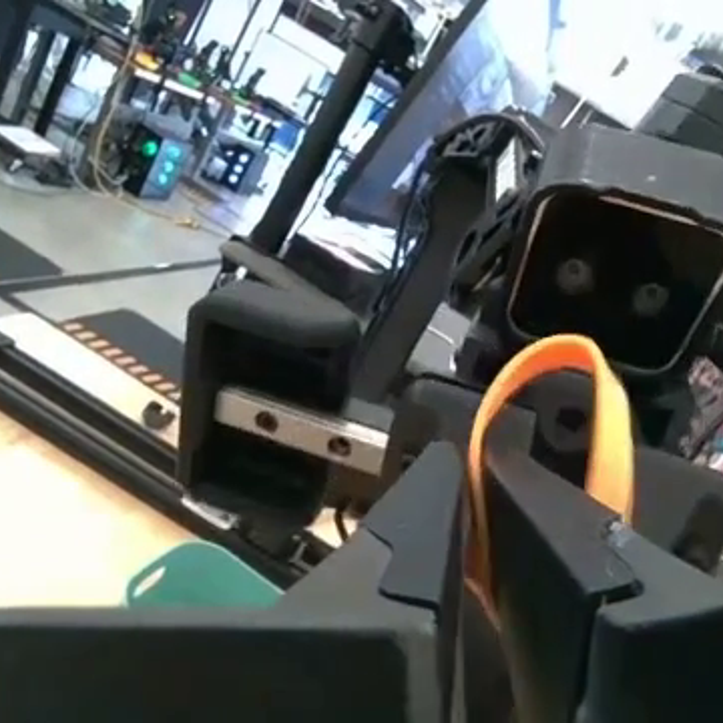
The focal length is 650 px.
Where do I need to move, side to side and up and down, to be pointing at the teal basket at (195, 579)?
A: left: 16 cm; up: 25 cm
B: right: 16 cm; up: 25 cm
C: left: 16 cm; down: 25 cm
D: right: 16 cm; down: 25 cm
C
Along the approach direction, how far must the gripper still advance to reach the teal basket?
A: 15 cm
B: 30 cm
B
